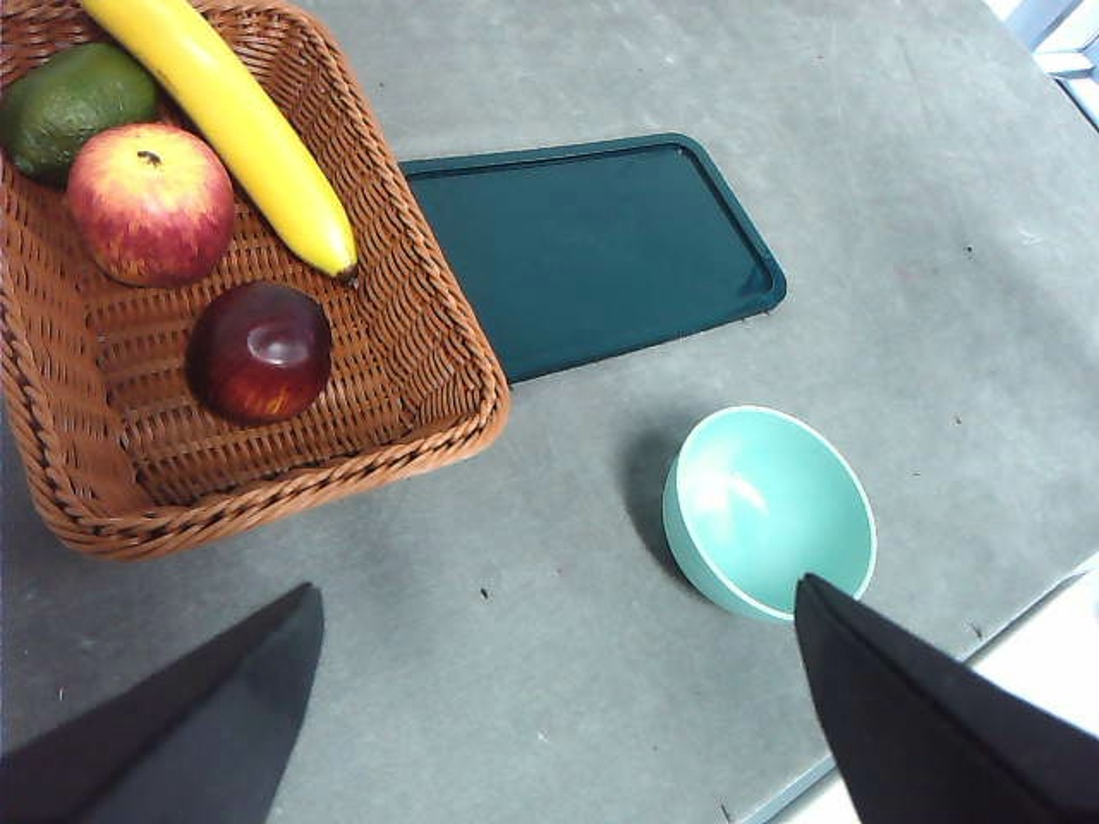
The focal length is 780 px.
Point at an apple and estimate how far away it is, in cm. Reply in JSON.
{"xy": [153, 199], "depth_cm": 34.0}
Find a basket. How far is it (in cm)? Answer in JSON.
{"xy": [438, 414], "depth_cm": 39.0}
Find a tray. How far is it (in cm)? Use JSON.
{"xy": [595, 251], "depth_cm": 52.4}
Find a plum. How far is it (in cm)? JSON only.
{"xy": [258, 352], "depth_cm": 33.3}
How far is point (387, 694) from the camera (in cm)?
35.3
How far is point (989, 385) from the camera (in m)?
0.61
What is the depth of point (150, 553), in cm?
29.3
